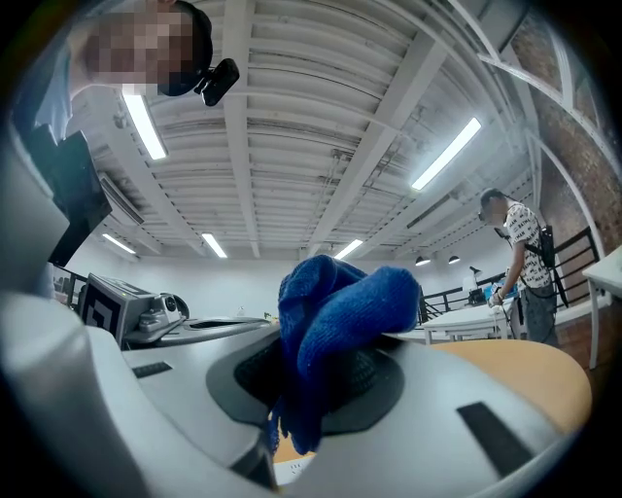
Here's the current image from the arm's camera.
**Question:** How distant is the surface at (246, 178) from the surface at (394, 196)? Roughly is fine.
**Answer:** 263 centimetres

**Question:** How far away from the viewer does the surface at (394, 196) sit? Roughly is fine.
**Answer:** 259 centimetres

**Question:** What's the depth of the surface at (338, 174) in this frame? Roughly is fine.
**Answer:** 209 centimetres

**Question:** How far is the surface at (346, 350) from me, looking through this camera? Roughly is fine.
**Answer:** 6 centimetres

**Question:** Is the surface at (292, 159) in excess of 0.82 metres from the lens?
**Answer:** Yes

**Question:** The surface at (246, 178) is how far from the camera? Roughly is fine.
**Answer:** 178 centimetres

